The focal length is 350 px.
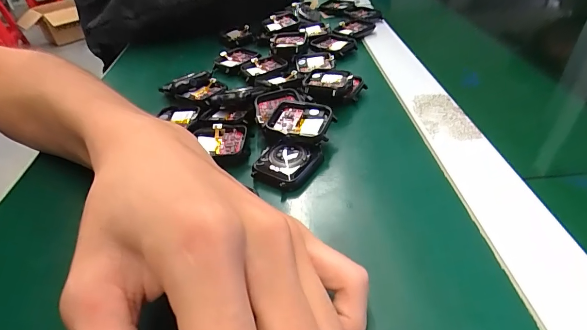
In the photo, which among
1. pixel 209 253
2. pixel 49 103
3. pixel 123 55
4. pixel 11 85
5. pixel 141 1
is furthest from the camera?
pixel 123 55

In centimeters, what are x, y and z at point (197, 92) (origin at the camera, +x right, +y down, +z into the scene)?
(-9.0, -6.8, 32.7)

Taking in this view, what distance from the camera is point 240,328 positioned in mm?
94

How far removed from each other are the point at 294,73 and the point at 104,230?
242 millimetres

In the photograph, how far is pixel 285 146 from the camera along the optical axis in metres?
0.239

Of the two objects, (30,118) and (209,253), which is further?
(30,118)

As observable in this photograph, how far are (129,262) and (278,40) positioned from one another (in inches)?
12.27

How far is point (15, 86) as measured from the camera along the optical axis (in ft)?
0.834

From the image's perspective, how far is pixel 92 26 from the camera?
451 mm

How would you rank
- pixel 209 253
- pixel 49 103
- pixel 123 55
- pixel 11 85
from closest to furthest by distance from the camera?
pixel 209 253, pixel 49 103, pixel 11 85, pixel 123 55

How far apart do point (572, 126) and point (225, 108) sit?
2.497ft

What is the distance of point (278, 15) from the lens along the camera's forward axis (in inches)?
17.20

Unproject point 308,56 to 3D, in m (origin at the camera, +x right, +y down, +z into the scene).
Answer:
(0.016, -0.110, 0.358)

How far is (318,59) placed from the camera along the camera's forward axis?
1.166 ft

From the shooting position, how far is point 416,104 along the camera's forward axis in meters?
0.285

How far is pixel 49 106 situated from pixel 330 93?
0.192 metres

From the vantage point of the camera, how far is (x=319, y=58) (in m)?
0.355

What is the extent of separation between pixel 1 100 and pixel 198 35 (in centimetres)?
22.8

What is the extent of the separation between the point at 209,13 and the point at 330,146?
0.838ft

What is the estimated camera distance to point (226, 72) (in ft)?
1.201

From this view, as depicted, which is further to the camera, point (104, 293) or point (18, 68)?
point (18, 68)

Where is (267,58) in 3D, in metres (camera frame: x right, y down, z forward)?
(-0.028, -0.111, 0.365)

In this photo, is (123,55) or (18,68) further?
(123,55)
